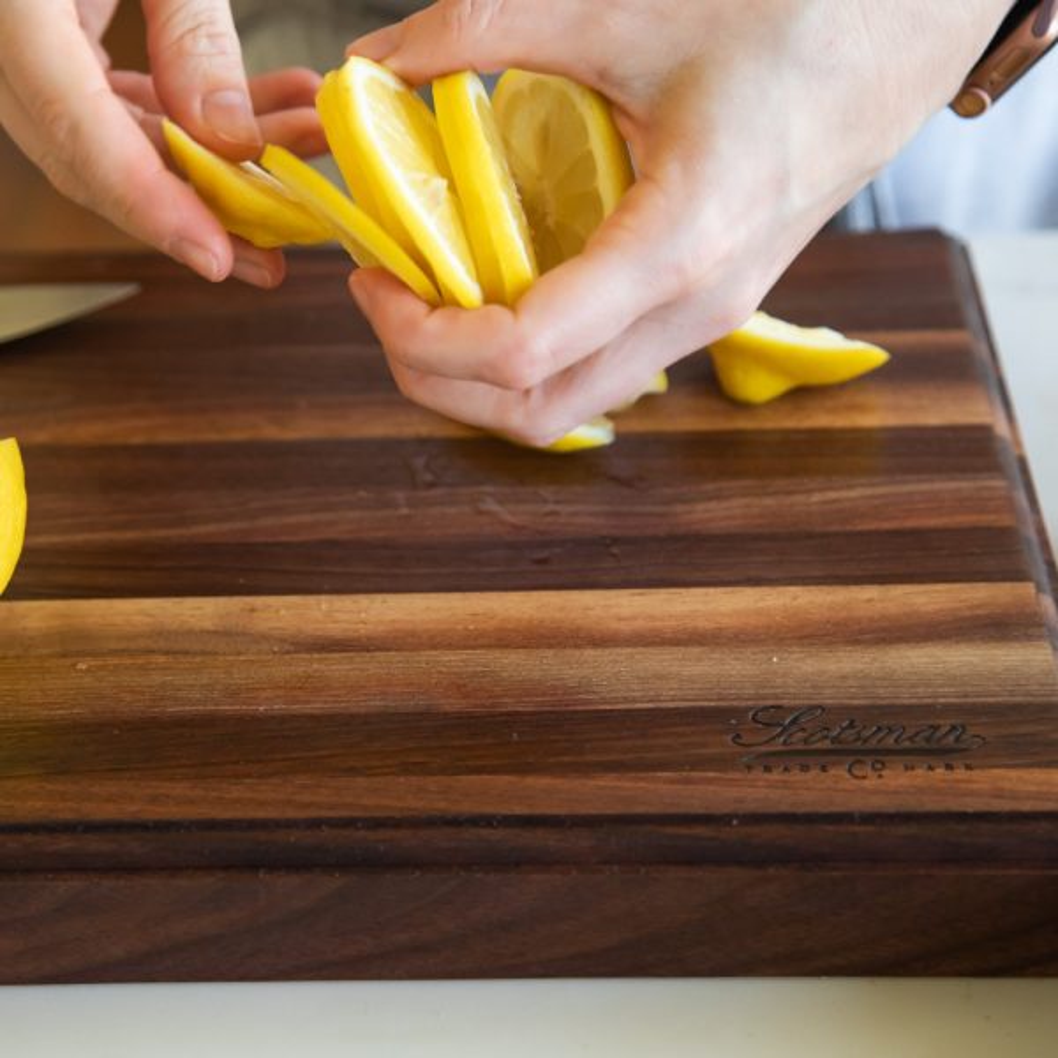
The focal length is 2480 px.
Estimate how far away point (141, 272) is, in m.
0.697
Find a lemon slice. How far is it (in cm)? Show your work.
Location: (399, 170)
Endpoints: (344, 66), (473, 307)
Size in pixels = √((473 - 344)² + (307 - 66)²) = 273 px
Actual size ≈ 5.7 cm
Depth = focal length · actual size / size in pixels = 2480 · 5.7 / 273 = 51.8 cm
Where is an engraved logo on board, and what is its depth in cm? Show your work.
Location: (849, 745)
Endpoints: (730, 737), (979, 748)
Size in pixels = √((979 - 730)² + (748 - 737)²) = 249 px
Actual size ≈ 5.2 cm
Depth = focal length · actual size / size in pixels = 2480 · 5.2 / 249 = 51.8 cm
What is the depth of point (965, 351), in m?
0.646
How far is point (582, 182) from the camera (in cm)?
55.1
